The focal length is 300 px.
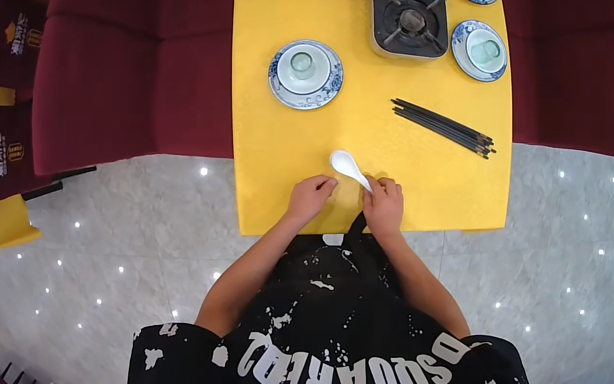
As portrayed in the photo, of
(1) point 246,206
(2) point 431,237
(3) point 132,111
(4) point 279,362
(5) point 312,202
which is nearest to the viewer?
(4) point 279,362

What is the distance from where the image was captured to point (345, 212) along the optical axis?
687 mm

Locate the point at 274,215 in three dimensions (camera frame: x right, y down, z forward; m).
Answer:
(-0.073, 0.053, 0.679)

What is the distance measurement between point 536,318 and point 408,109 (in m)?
2.04

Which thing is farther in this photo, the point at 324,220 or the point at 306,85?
the point at 324,220

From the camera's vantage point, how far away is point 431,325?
0.32 metres

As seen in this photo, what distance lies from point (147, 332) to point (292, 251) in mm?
349

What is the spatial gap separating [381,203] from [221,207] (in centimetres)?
109.6

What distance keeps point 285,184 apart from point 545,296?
203.2 cm

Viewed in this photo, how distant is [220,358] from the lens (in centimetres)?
24.0

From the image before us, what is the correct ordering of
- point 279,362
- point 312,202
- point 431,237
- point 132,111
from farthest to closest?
point 431,237 → point 132,111 → point 312,202 → point 279,362

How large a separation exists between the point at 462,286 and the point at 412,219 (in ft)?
3.82

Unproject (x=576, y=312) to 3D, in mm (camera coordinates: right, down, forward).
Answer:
(2230, 959, 1551)

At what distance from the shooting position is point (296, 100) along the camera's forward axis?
2.066ft

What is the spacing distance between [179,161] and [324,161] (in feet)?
3.54

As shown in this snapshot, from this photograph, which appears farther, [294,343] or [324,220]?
[324,220]

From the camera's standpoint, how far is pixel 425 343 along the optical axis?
0.28 meters

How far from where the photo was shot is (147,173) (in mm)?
1470

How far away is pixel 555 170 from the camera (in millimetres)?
1321

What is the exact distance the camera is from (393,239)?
1.869ft

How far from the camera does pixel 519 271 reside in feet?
4.72

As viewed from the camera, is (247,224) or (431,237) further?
(431,237)

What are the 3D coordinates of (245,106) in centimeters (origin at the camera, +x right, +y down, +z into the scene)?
(-14.2, -19.6, 65.4)
